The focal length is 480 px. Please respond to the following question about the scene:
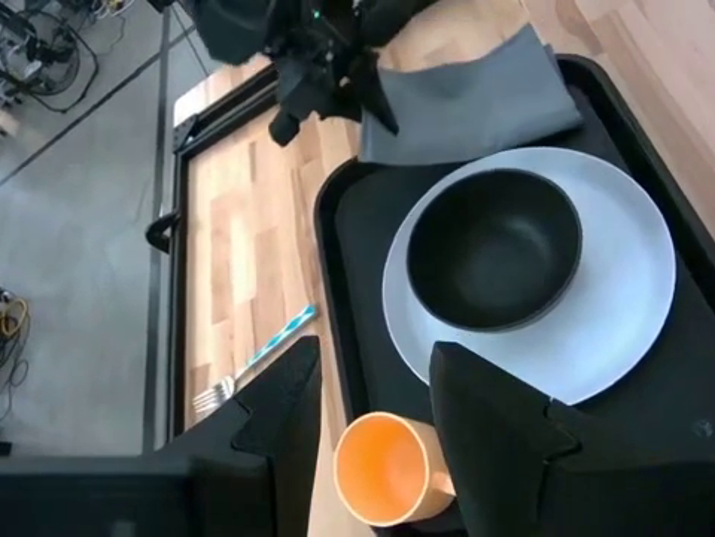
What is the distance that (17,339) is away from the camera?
2677 millimetres

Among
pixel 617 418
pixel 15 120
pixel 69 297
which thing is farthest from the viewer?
pixel 15 120

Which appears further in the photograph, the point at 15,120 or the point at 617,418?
the point at 15,120

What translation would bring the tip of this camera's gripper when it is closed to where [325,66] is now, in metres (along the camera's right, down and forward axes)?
(-0.033, -0.197, 0.314)

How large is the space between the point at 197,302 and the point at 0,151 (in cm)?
437.5

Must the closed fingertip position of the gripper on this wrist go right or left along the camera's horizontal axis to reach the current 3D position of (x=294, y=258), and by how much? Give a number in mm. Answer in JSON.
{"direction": "left", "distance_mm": 90}

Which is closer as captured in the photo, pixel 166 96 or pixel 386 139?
pixel 386 139

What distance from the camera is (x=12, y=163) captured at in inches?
144.91

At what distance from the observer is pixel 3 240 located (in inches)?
127.15

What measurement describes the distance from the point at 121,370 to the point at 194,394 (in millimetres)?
1745

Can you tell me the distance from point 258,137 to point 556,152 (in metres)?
0.47

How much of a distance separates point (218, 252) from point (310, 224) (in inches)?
6.69

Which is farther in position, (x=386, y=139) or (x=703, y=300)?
(x=386, y=139)

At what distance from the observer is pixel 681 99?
0.46 m

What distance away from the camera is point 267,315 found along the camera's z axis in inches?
24.90

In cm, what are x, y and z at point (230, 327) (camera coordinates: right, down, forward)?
(-17.7, 8.1, 65.7)

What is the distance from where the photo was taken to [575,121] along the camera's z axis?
49.3cm

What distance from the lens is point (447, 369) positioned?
91 mm

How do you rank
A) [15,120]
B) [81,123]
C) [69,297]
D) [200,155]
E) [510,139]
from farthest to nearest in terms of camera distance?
[15,120] → [81,123] → [69,297] → [200,155] → [510,139]

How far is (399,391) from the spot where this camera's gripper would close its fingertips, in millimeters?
406

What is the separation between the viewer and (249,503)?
47mm

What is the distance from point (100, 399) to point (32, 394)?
0.59m

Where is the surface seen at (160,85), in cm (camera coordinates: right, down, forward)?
(-123.4, -113.8, 294.1)

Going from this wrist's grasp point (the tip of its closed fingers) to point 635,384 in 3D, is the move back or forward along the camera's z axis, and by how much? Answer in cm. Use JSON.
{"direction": "forward", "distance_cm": 28.8}

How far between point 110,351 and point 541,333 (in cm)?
225.4

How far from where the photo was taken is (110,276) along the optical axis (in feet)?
8.04

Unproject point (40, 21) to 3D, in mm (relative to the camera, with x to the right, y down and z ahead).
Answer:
(-2607, -2030, 3809)
